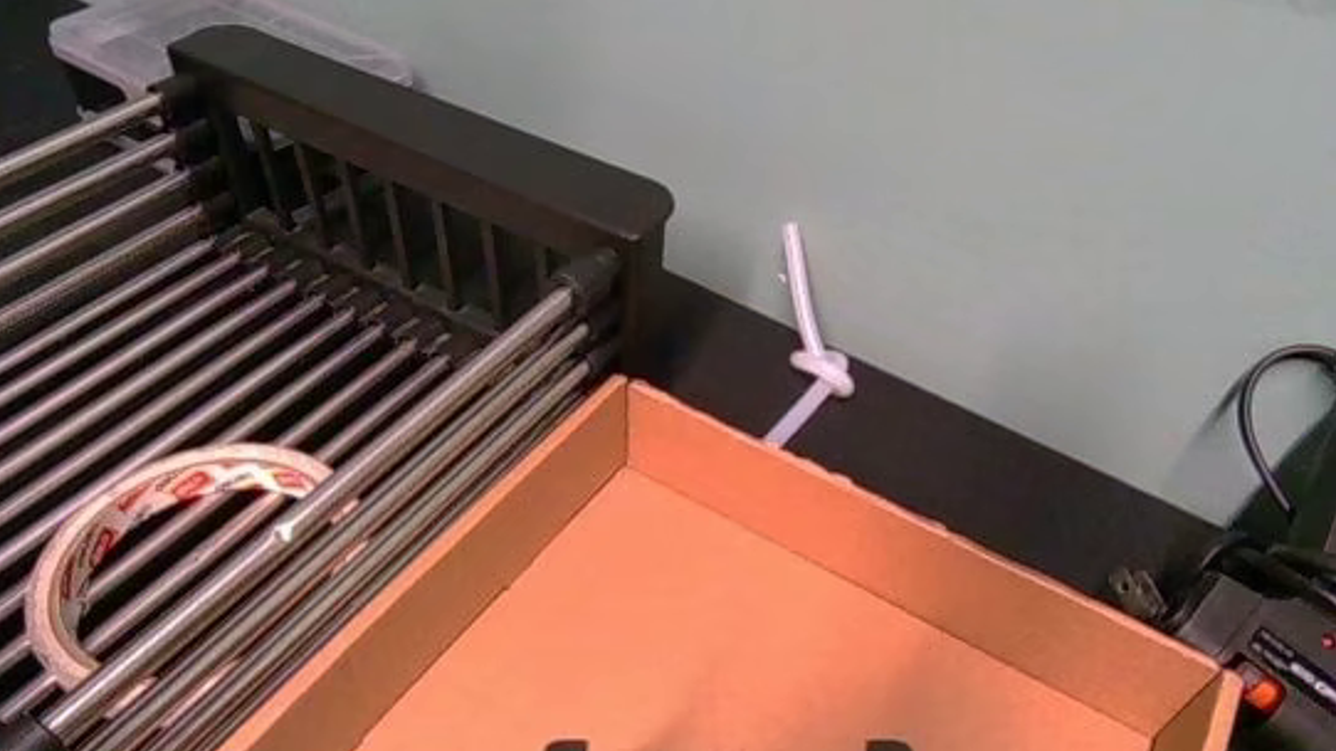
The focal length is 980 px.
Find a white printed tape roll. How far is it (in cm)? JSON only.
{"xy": [181, 478], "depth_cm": 30.0}
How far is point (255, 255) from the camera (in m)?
0.394
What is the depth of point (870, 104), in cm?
32.8
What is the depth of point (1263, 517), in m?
0.330
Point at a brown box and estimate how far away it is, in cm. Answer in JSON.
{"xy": [670, 594], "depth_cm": 30.5}
